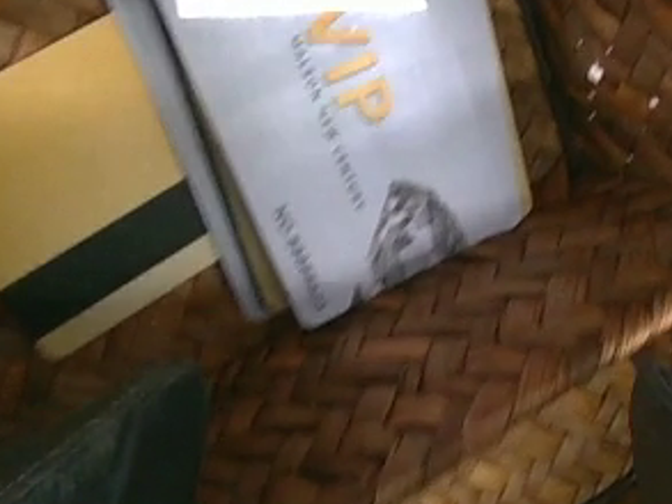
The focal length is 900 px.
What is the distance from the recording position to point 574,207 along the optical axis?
0.649 feet

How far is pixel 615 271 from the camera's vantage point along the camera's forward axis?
0.17 metres

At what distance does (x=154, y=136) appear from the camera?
6.99 inches

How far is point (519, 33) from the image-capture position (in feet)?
0.65

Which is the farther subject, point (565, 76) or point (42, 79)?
point (565, 76)

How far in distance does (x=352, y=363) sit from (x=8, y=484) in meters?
0.09

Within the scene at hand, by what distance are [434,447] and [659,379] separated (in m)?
0.04

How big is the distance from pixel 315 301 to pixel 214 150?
0.123ft

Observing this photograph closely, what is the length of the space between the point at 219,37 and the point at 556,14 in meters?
0.07

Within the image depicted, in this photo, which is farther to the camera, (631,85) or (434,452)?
(631,85)

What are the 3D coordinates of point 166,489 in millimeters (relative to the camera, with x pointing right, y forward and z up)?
(-25, 137, -35)

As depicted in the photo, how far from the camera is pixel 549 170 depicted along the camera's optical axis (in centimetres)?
20.9

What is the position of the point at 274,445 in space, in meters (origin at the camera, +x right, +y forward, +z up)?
(-0.011, 0.170, -0.036)

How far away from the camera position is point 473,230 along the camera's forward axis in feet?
0.65

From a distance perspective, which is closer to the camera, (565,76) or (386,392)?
(386,392)

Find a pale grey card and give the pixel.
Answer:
(336,81)

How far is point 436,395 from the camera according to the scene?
162 mm

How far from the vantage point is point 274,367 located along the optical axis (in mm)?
190
